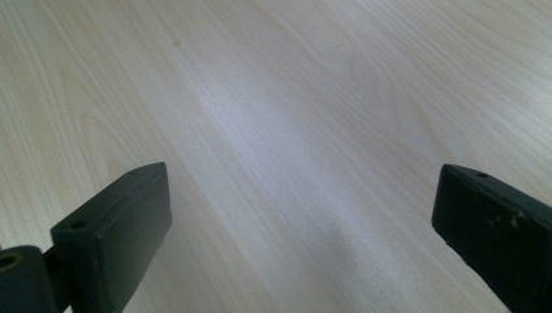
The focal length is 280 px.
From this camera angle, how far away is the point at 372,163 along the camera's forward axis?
17.8 centimetres

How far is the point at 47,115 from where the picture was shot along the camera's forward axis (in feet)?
0.619

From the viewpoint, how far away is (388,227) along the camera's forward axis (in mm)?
163

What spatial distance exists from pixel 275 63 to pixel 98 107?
126 mm

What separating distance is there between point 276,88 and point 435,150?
0.368ft

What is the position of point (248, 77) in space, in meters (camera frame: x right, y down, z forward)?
(-0.019, -0.056, 0.201)

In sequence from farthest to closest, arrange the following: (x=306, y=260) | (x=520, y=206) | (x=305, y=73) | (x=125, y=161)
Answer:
(x=305, y=73) → (x=125, y=161) → (x=306, y=260) → (x=520, y=206)

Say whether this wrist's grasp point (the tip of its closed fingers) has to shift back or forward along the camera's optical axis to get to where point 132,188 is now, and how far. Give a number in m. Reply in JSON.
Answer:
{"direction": "back", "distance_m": 0.036}

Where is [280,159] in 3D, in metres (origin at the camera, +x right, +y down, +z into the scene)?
(0.003, 0.002, 0.178)

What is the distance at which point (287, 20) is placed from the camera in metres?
0.221

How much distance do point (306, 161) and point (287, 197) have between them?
26 mm

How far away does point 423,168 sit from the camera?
0.176 m

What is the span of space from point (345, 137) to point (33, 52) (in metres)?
0.235

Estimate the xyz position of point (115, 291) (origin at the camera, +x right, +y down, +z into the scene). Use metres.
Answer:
(-0.037, 0.032, 0.066)

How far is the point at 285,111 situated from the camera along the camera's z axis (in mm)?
191

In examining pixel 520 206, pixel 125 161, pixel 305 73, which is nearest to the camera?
pixel 520 206

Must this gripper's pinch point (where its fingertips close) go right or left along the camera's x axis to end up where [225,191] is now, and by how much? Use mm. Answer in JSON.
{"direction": "left", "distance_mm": 39}

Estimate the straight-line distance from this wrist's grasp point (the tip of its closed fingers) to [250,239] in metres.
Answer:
0.067

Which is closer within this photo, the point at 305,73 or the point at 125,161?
the point at 125,161

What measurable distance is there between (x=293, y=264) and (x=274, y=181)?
48 millimetres

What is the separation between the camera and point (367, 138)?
18.4 cm

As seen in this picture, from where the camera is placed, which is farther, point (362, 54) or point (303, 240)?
point (362, 54)

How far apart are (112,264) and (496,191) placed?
0.094 meters

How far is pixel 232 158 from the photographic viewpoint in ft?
0.585

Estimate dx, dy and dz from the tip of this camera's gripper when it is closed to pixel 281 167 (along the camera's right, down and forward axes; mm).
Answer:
(-5, 1, 64)

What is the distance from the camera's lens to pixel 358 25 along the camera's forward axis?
0.718ft

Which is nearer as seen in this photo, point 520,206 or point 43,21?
point 520,206
